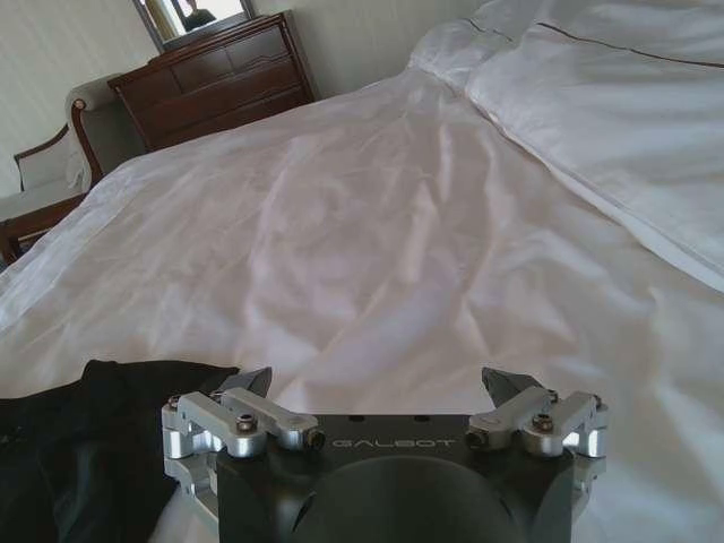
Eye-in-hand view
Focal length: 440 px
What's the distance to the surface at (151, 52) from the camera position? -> I'd estimate 303.2 cm.
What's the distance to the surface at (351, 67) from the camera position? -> I'd estimate 313.6 cm.
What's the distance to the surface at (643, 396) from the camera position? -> I'd estimate 26.8 cm.
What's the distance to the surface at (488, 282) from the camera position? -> I'd estimate 40.0 cm.
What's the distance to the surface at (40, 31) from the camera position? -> I'd estimate 294.3 cm.
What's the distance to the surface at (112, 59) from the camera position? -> I'd estimate 304.5 cm.
